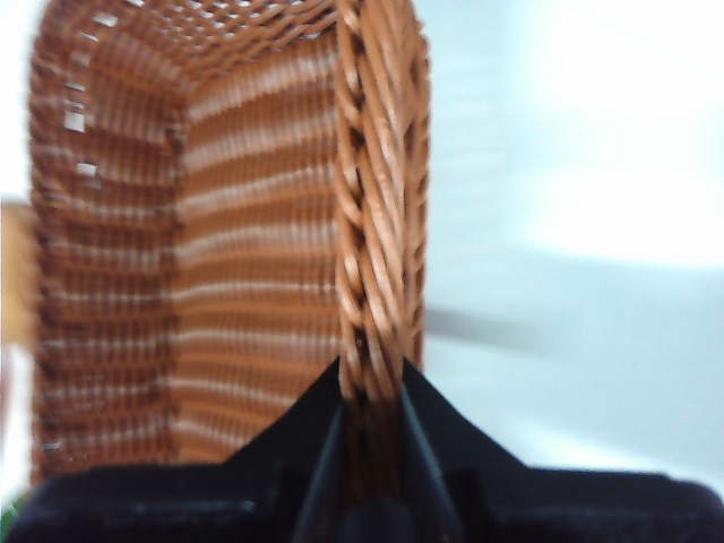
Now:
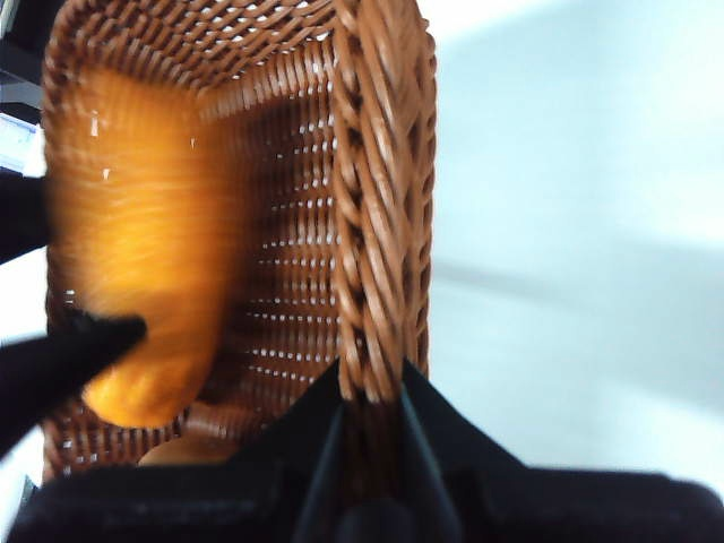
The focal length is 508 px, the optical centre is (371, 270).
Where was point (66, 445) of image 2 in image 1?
moved
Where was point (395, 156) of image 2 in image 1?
moved
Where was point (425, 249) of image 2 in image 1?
moved
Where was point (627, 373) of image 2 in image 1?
hidden
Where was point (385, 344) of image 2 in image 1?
moved
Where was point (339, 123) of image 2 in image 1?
moved
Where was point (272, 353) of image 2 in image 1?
moved
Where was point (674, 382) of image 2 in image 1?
hidden
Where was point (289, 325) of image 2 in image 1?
moved
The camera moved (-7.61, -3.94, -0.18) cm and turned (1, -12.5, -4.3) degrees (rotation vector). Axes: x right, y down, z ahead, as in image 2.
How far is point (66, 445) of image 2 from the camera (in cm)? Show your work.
In image 1: it moved, so can't triangulate
Estimated depth ≈ 21.9 cm
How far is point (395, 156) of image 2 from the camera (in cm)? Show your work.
In image 1: it moved, so can't triangulate
Estimated depth ≈ 10.6 cm
